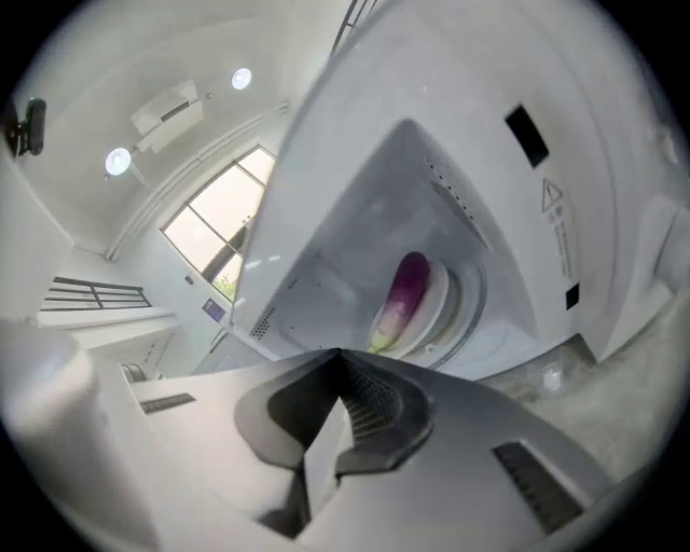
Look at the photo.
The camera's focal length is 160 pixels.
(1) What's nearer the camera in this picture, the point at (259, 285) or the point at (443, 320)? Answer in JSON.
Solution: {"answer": "point at (259, 285)"}
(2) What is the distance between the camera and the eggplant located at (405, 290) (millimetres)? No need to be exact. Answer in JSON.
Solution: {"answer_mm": 216}
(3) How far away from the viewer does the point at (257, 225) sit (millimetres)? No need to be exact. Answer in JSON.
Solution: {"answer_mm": 81}
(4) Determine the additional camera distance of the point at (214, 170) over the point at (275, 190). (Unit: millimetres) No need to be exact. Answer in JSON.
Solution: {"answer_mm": 2907}
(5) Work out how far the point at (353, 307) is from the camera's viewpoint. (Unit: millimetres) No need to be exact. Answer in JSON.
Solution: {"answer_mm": 378}
